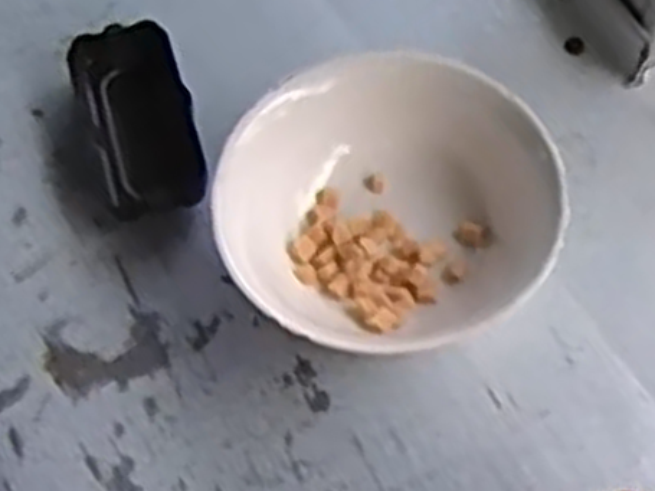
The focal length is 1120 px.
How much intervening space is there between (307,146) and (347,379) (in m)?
0.112

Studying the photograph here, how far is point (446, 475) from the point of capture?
48.5cm

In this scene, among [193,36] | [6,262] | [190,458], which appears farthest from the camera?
[193,36]

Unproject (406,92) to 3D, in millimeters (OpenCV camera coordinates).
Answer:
(38, -73, 533)

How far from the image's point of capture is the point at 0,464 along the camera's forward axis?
0.502 meters

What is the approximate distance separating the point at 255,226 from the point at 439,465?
5.32 inches

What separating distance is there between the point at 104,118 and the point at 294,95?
0.112 meters

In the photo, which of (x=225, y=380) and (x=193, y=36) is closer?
(x=225, y=380)

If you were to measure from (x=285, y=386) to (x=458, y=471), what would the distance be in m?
0.089

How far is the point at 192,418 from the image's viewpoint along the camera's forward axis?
510 mm

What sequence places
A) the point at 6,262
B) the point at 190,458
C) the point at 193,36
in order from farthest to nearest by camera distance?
1. the point at 193,36
2. the point at 6,262
3. the point at 190,458

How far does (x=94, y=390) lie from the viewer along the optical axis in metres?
0.519

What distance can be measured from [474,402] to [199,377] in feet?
0.409

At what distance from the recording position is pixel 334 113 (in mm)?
539

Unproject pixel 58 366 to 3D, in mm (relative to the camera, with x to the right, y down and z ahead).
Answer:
(-120, 54, 525)

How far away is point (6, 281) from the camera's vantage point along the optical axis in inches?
21.58

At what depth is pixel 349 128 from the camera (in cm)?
53.9

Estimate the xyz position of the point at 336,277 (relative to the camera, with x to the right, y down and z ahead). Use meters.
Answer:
(0.004, 0.015, 0.524)

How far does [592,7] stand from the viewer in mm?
598

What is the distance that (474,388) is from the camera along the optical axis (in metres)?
0.504

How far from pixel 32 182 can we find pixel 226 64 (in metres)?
0.122

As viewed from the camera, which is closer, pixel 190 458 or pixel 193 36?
pixel 190 458
